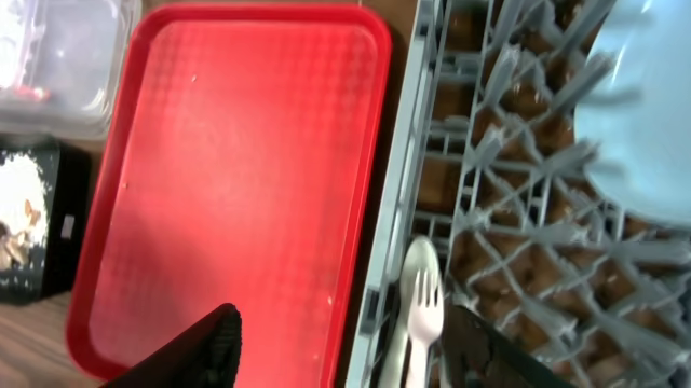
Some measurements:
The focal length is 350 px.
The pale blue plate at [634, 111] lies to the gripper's right.
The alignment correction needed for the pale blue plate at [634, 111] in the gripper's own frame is 7.7 in to the right and 0.9 in up.
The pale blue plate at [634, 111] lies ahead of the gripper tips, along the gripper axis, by 6.5 in.
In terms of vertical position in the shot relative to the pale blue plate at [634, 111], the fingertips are further down.
